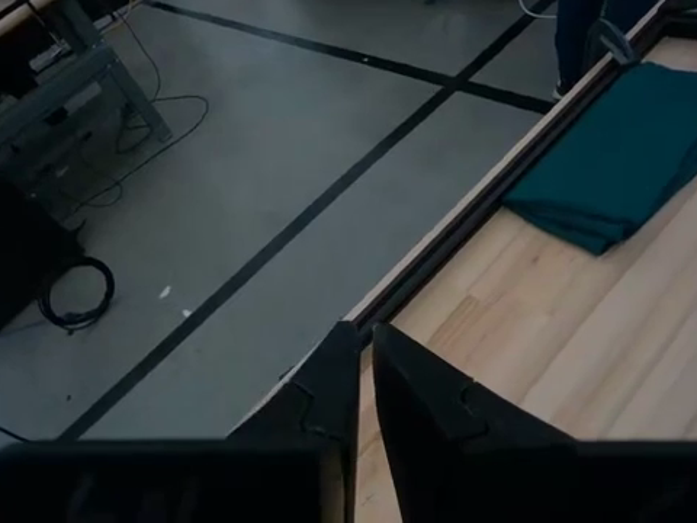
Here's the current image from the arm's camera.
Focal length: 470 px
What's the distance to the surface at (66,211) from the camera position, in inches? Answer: approximately 100.0 inches
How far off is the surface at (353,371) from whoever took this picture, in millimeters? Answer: approximately 80 millimeters
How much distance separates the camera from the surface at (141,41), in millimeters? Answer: approximately 3790 millimeters
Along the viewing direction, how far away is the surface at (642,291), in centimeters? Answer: approximately 40.6 centimeters
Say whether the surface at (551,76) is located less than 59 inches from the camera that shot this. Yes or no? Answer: no
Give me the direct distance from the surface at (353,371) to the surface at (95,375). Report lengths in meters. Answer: approximately 1.974 meters
